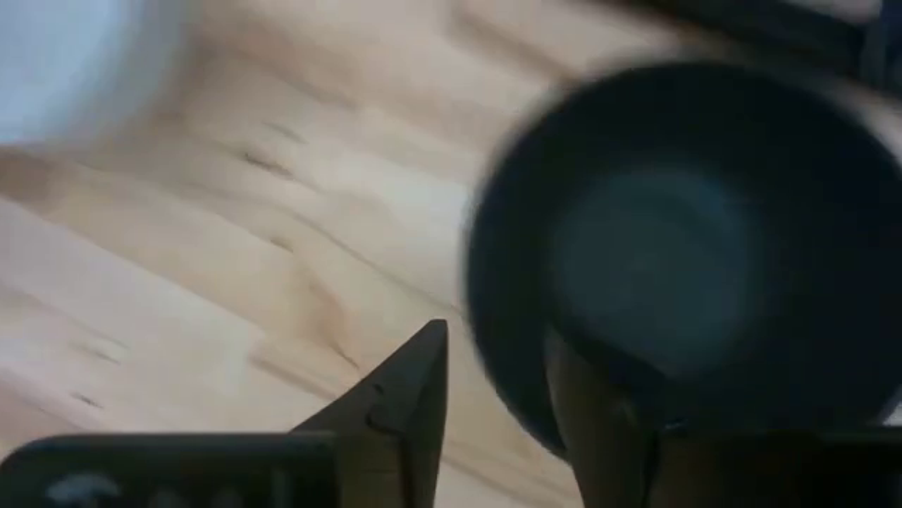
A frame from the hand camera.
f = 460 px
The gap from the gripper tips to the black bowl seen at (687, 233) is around 13.6 cm.
